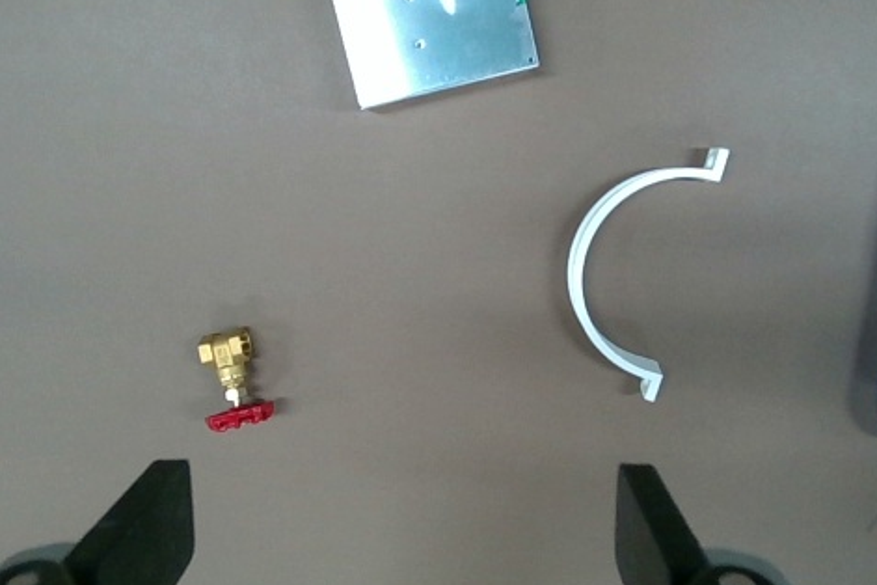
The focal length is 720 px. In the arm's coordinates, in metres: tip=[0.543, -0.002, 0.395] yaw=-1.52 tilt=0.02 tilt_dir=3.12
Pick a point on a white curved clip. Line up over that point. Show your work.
White curved clip: pixel (639, 366)
Going straight down, the gripper lands at: (437, 252)
Gap right in the image ≈ 0.153 m
Gap up in the image ≈ -0.088 m
Image right, in the arm's axes = (cos(yaw), sin(yaw)) = (cos(-1.52), sin(-1.52)) = (0.051, -0.999)
Image up, in the arm's axes = (-sin(yaw), cos(yaw)) = (0.999, 0.051)
Move = gap right × image right + gap up × image up = 0.153 × (0.051, -0.999) + (-0.088) × (0.999, 0.051) = (-0.080, -0.157) m
New position = tip + move = (0.543, -0.002) + (-0.080, -0.157) = (0.463, -0.159) m
Length of the move = √((-0.080)² + (-0.157)²) = 0.176 m
Lined up before moving (within 0.02 m)? 0.176 ≥ 0.02, so no
